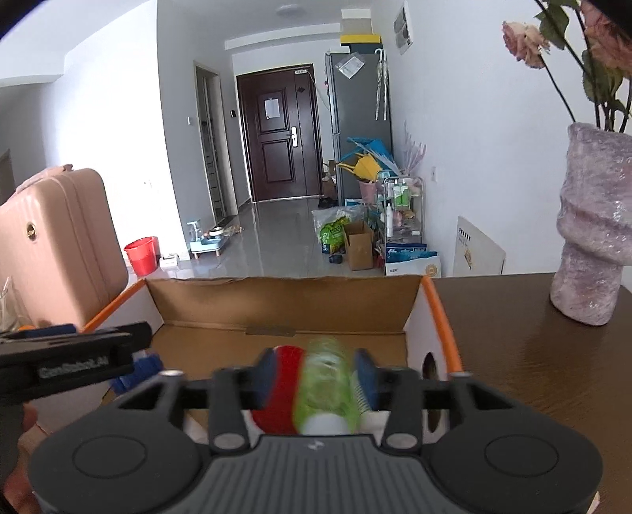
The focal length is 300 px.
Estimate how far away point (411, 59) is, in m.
1.413
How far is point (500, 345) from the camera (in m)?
0.260
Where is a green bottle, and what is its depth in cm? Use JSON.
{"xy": [326, 404], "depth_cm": 10.7}
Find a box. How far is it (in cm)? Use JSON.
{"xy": [358, 236], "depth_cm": 199.2}
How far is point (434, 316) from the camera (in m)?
0.211
